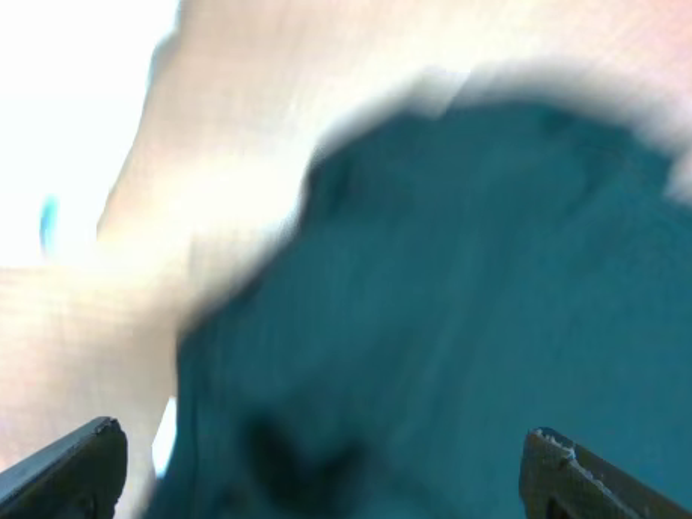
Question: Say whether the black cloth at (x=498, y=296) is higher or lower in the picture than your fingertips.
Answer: higher

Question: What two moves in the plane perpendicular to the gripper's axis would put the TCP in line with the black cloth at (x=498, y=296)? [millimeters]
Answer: right: 98 and down: 62

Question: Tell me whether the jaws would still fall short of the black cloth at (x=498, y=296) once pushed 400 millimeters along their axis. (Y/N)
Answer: N

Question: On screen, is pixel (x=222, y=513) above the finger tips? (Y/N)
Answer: N

